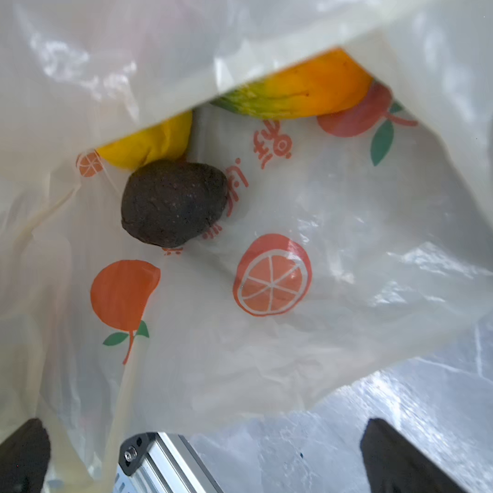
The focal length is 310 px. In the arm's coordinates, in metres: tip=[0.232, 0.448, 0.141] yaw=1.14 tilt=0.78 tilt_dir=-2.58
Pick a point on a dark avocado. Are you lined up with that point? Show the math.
Dark avocado: pixel (174, 203)
Going straight down, the gripper lands at: (333, 333)
Error right in the image ≈ -0.087 m
Error up in the image ≈ 0.076 m
Image right, in the arm's axes = (cos(yaw), sin(yaw)) = (cos(1.14), sin(1.14)) = (0.418, 0.909)
Image up, in the arm's axes = (-sin(yaw), cos(yaw)) = (-0.909, 0.418)
Move = error right × image right + error up × image up = -0.087 × (0.418, 0.909) + 0.076 × (-0.909, 0.418) = (-0.105, -0.047) m
New position = tip + move = (0.232, 0.448) + (-0.105, -0.047) = (0.127, 0.401) m
Length of the move = √((-0.105)² + (-0.047)²) = 0.115 m
Lined up (within 0.02 m)? 0.115 ≥ 0.02, so no
